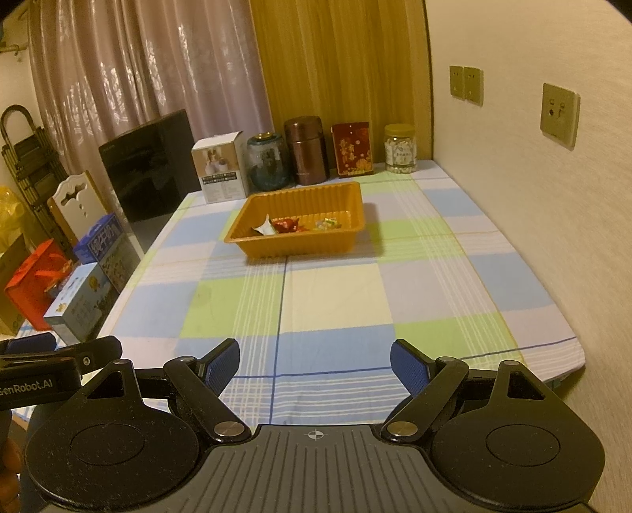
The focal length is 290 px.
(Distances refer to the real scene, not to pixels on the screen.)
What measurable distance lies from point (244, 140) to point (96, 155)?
62.86 inches

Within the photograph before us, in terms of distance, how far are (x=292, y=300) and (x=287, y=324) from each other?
5.3 cm

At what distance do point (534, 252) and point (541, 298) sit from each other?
0.098 m

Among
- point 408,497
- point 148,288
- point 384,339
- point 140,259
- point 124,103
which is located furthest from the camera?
point 124,103

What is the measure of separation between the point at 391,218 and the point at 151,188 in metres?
0.914

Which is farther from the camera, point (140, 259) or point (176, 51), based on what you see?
point (176, 51)

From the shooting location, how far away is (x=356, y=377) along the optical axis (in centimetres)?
36.7

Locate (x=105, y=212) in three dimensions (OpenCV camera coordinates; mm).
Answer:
(-1236, -361, 1394)

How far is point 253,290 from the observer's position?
53.1 cm

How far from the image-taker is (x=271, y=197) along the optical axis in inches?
27.47

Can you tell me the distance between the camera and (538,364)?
0.314 m

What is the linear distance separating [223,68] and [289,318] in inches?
62.51

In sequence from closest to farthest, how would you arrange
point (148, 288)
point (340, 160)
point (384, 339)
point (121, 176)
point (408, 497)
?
1. point (408, 497)
2. point (384, 339)
3. point (148, 288)
4. point (340, 160)
5. point (121, 176)

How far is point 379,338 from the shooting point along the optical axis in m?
0.409

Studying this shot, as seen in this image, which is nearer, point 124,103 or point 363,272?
point 363,272

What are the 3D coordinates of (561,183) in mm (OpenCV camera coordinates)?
(388, -142, 332)

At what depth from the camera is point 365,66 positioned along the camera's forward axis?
0.707m

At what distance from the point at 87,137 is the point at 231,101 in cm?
112.0

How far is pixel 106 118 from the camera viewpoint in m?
1.390

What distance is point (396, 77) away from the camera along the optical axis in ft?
2.386

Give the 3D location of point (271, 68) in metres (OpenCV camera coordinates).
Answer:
(-0.130, -0.599, 0.708)

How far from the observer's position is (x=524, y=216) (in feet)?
1.508
